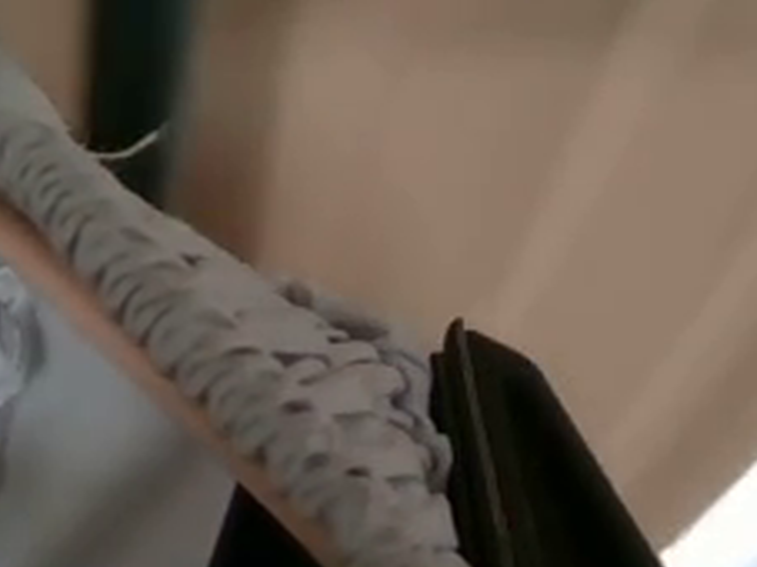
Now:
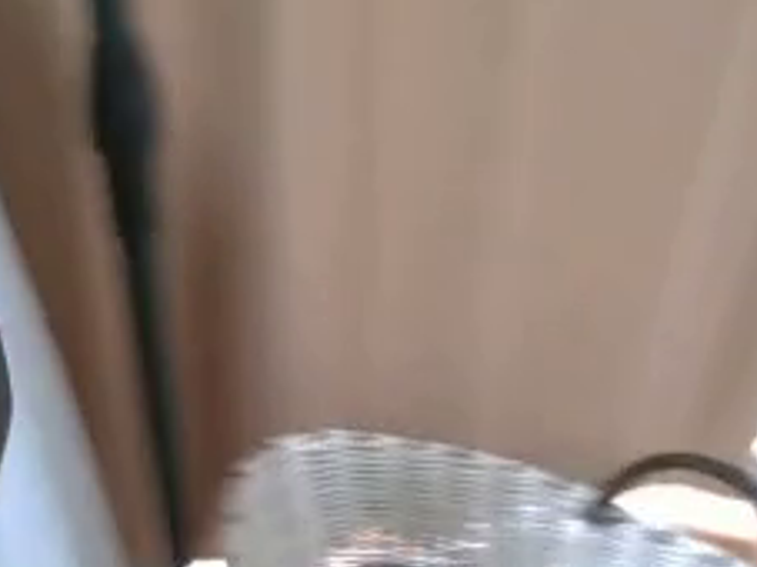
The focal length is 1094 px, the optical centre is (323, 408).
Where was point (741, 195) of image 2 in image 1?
[704, 351]
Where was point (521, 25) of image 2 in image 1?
[522, 208]
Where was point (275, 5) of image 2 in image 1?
[254, 199]
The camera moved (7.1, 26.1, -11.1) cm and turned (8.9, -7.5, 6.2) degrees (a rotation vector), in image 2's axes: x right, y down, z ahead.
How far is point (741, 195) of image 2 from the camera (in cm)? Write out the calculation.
Match in image 1: (704, 351)
Lens distortion: small
Corrected for the turn = (704, 351) rotated by (-8.9, 7.5, -6.2) degrees = (874, 471)
Shift in y = 471 - 195 = 276 px
Pixels from centre = 471 - 408 = 63 px
Depth = (focal length × move down - pixels from centre × move ahead) / shift = (1094 × 26.1 - 63 × (-11.1)) / 276 = (28553.4 - (-699.3)) / 276 = 29252.7 / 276 = 106.0 cm
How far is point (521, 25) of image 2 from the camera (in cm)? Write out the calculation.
Match in image 1: (522, 208)
Lens distortion: small
Corrected for the turn = (522, 208) rotated by (-8.9, 7.5, -6.2) degrees = (655, 348)
Shift in y = 348 - 25 = 323 px
Pixels from centre = 348 - 408 = -60 px
Depth = (focal length × move down - pixels from centre × move ahead) / shift = (1094 × 26.1 - (-60) × (-11.1)) / 323 = (28553.4 - 666) / 323 = 27887.4 / 323 = 86.3 cm
